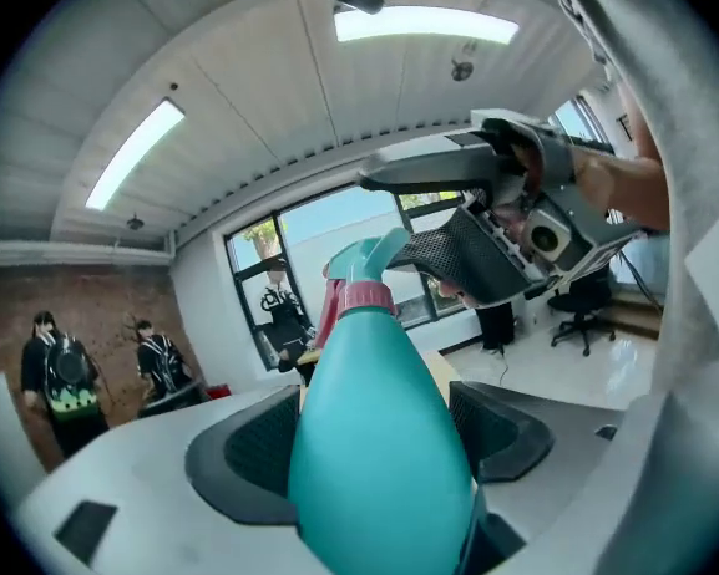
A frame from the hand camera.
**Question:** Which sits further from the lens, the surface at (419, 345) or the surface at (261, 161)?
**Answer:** the surface at (419, 345)

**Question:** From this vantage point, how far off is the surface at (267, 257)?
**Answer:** 8.7ft

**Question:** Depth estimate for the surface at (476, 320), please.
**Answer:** 7.9ft

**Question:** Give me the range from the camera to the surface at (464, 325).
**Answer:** 8.0ft

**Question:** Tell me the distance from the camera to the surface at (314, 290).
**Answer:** 8.6ft

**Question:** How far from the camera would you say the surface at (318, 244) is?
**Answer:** 8.5ft

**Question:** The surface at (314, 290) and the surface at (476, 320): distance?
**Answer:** 7.8ft

